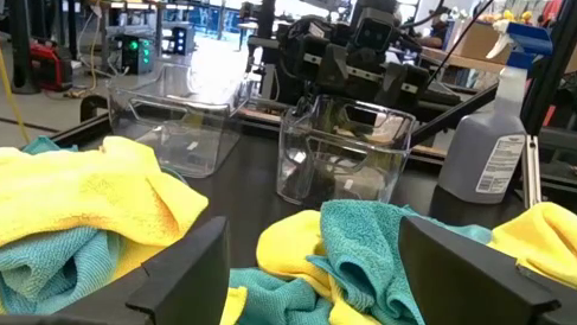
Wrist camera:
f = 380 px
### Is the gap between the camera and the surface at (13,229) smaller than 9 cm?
no

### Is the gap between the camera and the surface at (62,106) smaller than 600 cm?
yes

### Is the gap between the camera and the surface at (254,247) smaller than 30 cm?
no

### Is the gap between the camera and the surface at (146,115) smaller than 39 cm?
no

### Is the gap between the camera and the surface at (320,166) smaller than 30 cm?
no

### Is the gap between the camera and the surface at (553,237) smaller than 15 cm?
no

